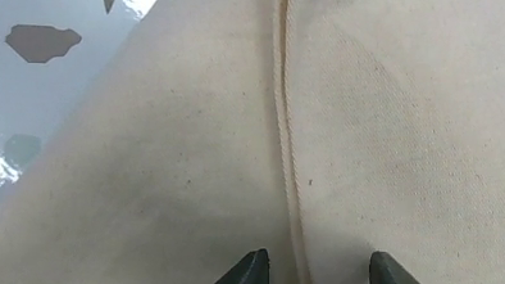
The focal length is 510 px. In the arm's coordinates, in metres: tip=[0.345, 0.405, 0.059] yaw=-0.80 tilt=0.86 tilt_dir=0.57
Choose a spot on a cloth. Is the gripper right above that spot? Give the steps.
Cloth: pixel (157, 185)
Going straight down, the gripper lands at: (309, 257)
Error right in the picture ≈ -0.046 m
Error up in the picture ≈ 0.023 m
Picture right, in the arm's axes = (cos(yaw), sin(yaw)) = (cos(-0.80), sin(-0.80)) = (0.697, -0.717)
Picture up, in the arm's axes = (-sin(yaw), cos(yaw)) = (0.717, 0.697)
Move = error right · picture right + error up · picture up = -0.046 · (0.697, -0.717) + 0.023 · (0.717, 0.697) = (-0.016, 0.049) m
Target = tip + move = (0.345, 0.405) + (-0.016, 0.049) = (0.329, 0.454) m
Distance to move = √((-0.016)² + 0.049²) = 0.052 m
Lined up (within 0.02 m)? 0.052 ≥ 0.02, so no
